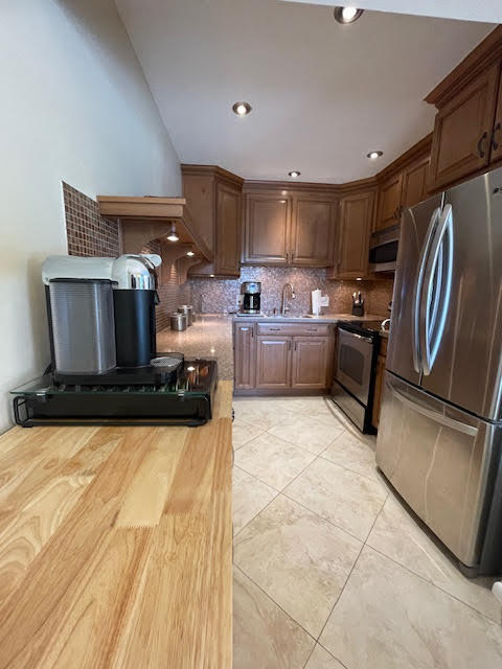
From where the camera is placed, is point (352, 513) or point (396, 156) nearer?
point (352, 513)

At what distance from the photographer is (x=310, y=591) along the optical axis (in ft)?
3.43

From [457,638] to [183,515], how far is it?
1.22 meters

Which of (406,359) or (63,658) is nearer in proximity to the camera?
(63,658)

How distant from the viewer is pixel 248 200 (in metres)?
2.97

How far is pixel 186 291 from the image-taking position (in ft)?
9.91

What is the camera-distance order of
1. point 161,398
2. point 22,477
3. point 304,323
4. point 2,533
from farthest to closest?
point 304,323 → point 161,398 → point 22,477 → point 2,533

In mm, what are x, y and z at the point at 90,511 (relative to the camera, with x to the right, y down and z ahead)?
(-258, 285, 432)

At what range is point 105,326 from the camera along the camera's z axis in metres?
0.75

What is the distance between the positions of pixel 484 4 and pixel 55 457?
1.64m

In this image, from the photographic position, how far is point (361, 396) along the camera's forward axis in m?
2.25

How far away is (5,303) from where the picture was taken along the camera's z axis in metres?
0.66

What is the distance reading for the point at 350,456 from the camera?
6.30 feet

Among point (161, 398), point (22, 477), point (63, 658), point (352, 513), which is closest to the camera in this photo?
point (63, 658)

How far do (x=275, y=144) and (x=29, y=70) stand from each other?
6.31 feet

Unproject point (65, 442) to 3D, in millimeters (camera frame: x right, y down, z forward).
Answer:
(-424, 247, 614)

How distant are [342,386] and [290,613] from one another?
1901 mm

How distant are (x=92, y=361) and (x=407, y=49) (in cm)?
199

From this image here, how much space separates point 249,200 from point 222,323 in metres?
1.51

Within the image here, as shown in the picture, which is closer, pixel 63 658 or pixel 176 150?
pixel 63 658

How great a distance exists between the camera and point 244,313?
3082 mm

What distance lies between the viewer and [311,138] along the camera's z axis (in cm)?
213

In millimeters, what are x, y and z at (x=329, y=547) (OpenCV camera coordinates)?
(361, 974, 1230)
